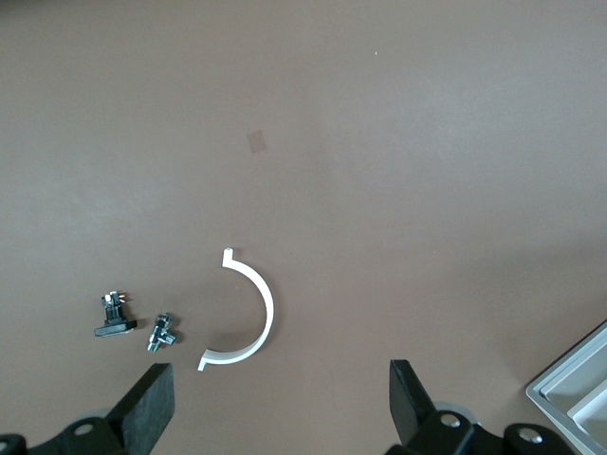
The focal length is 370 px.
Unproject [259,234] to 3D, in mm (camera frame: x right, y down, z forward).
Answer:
(-72, 5, 562)

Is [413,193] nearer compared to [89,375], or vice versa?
[413,193]

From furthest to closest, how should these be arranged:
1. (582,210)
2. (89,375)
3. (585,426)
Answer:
1. (89,375)
2. (582,210)
3. (585,426)

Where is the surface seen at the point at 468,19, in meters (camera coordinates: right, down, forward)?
(0.233, -0.306, 0.524)

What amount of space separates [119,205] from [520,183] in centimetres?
60.7

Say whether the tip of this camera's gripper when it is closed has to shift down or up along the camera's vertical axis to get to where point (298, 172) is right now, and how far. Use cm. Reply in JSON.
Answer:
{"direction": "up", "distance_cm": 15.2}

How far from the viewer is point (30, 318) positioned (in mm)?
587

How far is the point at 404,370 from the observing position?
13.7 centimetres

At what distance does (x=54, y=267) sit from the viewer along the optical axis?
1.895 ft

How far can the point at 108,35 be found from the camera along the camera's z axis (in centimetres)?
54.3

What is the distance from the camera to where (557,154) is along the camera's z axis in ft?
1.760

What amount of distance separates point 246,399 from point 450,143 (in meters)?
0.508

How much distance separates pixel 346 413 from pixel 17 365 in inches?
21.26

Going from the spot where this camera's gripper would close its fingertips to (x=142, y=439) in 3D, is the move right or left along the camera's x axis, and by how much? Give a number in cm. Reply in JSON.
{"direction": "left", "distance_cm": 4.5}

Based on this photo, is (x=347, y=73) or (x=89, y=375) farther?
(x=89, y=375)

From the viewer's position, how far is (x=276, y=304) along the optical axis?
57.2 centimetres

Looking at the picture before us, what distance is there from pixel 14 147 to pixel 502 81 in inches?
29.17

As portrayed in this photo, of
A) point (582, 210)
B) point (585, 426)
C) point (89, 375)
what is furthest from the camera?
point (89, 375)

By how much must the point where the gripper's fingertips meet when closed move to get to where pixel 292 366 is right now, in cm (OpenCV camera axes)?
(-1.2, 15.1, 41.6)

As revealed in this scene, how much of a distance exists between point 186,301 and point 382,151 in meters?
0.380

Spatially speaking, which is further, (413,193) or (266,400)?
(266,400)

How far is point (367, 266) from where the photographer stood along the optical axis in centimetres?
56.2

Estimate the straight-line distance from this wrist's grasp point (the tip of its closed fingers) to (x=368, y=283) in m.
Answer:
0.414

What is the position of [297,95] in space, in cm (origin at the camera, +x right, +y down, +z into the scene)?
(-1.3, -20.1, 54.2)

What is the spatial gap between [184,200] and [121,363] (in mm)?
285

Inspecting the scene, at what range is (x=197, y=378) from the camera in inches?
23.11

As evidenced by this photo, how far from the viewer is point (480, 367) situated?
57.0cm
